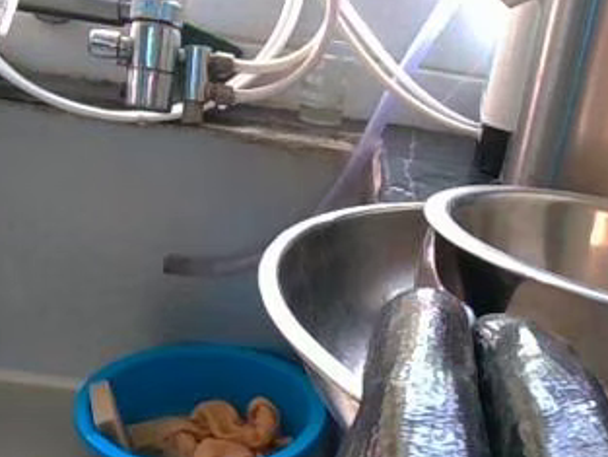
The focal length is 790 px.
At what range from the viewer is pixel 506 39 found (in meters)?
0.459

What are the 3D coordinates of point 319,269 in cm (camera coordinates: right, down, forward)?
(0.4, 1.1, 21.8)

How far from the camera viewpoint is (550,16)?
0.358 metres

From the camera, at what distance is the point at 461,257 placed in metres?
0.202

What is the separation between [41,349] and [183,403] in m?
0.124

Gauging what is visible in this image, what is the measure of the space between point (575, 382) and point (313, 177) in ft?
1.582

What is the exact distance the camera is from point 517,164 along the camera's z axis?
0.375 meters

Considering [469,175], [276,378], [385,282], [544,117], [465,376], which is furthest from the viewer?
[276,378]

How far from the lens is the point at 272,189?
1.829 ft

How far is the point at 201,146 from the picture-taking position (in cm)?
55.4

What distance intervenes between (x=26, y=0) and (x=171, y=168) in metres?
0.142

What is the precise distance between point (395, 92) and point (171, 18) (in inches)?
6.77

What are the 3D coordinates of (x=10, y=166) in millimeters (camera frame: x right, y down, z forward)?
(-204, -42, 570)

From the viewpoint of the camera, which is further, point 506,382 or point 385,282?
point 385,282

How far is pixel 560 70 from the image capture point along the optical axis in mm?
353

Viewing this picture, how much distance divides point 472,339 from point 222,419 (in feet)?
1.605

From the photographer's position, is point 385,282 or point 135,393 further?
point 135,393

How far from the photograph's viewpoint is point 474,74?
56.4 cm

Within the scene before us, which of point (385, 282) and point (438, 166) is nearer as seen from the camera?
point (385, 282)

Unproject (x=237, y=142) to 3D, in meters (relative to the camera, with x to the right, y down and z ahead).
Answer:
(-0.045, -0.059, 0.551)

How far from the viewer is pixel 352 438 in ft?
0.224

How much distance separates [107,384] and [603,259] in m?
0.368

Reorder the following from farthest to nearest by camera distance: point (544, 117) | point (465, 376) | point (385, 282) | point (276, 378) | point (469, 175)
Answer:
point (276, 378) → point (469, 175) → point (544, 117) → point (385, 282) → point (465, 376)
